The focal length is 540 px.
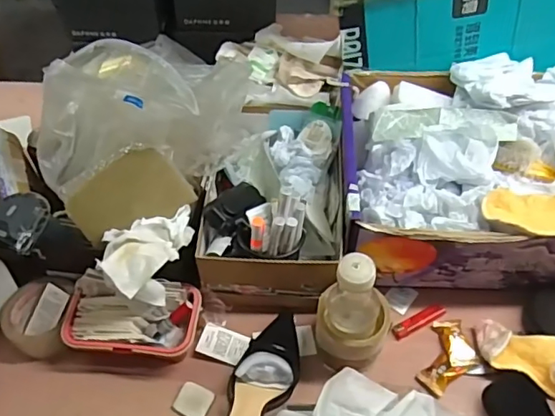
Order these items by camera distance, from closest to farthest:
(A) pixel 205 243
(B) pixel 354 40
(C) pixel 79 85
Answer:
(C) pixel 79 85 < (A) pixel 205 243 < (B) pixel 354 40

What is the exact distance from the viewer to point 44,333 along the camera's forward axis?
2.314 feet

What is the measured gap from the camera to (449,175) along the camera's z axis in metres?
0.709

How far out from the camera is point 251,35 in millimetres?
958

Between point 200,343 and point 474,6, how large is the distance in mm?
593

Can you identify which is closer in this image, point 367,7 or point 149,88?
point 149,88

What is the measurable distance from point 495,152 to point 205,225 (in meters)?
0.389

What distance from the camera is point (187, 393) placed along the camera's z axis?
2.172 feet

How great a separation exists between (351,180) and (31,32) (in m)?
1.682

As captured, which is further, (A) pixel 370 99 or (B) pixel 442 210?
(A) pixel 370 99

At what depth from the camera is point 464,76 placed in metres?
0.781

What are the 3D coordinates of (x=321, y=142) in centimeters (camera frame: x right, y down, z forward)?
(6.7, -9.9, 82.0)

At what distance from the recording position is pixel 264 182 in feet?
2.532

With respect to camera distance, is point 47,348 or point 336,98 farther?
point 336,98

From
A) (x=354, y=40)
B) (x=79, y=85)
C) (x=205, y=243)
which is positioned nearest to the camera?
(x=79, y=85)

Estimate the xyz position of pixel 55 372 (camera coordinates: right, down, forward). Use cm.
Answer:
(-28.6, 21.2, 69.7)

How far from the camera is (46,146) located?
0.684m

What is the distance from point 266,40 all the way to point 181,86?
0.938 feet

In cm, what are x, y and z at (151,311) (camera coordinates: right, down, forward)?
(-15.6, 12.7, 67.0)

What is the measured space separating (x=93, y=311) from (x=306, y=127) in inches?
16.04

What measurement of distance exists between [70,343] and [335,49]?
1.805 feet

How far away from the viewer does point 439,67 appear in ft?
2.727

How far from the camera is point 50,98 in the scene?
0.652 m
